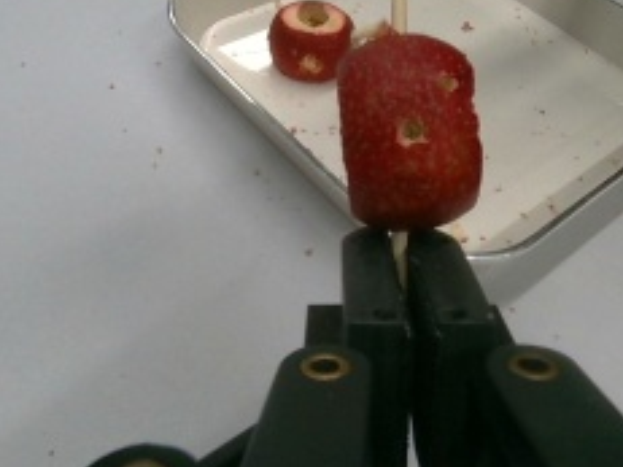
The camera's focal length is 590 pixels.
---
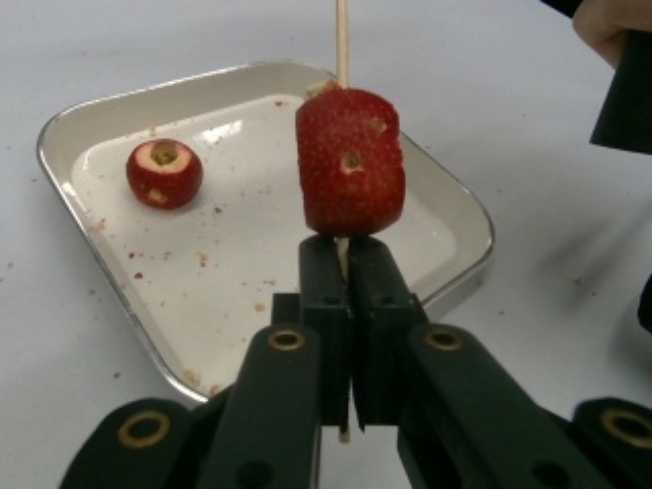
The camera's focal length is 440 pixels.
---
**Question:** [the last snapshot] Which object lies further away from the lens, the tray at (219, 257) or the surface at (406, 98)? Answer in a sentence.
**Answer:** Between the surface at (406, 98) and the tray at (219, 257), the one that lies farther from the camera is the surface at (406, 98).

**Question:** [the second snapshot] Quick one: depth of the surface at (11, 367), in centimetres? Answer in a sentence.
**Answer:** The surface at (11, 367) is at a depth of 12.9 centimeters.

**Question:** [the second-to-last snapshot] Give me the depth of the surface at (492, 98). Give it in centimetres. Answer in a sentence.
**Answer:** The z-distance from the camera to the surface at (492, 98) is 20.5 centimeters.

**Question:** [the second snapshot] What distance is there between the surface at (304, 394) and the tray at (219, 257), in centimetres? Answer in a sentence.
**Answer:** distance from the surface at (304, 394) to the tray at (219, 257) is roughly 11.8 centimeters

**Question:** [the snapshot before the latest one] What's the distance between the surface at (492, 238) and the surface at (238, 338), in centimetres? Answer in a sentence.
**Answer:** distance from the surface at (492, 238) to the surface at (238, 338) is roughly 7.7 centimeters

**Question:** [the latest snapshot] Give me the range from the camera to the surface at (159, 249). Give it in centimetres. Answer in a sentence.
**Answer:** The surface at (159, 249) is at a depth of 16.4 centimeters.

